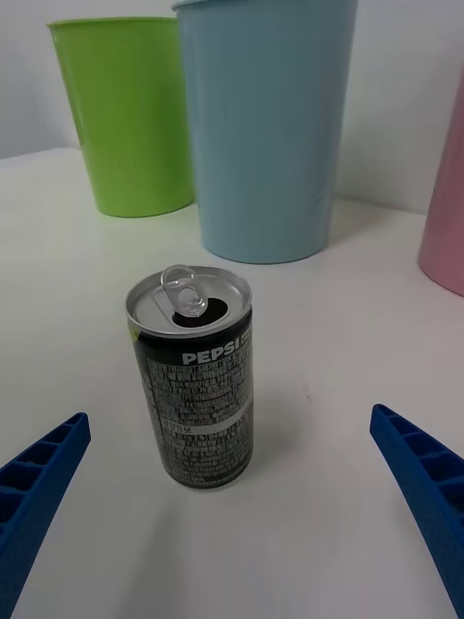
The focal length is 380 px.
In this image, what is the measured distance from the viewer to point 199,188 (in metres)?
0.398

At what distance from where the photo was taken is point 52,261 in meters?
0.427

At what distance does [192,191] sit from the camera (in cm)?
56.1

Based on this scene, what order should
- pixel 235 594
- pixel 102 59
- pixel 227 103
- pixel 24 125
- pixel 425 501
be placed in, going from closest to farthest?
pixel 425 501
pixel 235 594
pixel 227 103
pixel 102 59
pixel 24 125

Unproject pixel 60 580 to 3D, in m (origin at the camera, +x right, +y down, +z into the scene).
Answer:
(-0.073, 0.117, 0.164)

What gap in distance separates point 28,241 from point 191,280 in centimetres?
40.3

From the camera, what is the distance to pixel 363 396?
0.244 meters

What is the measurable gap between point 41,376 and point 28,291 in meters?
0.137

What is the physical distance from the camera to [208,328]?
0.468 ft

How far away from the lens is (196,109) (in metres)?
0.343

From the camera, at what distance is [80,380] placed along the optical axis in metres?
0.266

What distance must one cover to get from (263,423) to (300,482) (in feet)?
0.139

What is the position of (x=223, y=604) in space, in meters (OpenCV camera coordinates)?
(-0.002, 0.120, 0.154)

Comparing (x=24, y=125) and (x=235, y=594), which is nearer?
(x=235, y=594)

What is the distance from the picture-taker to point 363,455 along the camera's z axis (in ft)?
0.683

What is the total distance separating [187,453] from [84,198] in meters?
0.548

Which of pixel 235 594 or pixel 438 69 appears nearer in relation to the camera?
pixel 235 594

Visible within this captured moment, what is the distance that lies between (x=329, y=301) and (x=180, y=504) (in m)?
0.214

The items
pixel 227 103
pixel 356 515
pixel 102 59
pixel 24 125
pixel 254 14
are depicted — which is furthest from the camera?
pixel 24 125

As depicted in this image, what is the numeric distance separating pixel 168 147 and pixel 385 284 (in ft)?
1.069

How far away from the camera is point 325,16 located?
0.933ft

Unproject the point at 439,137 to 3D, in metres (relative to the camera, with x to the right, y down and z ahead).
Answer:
(0.253, -0.209, 0.450)

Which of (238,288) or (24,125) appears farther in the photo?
(24,125)
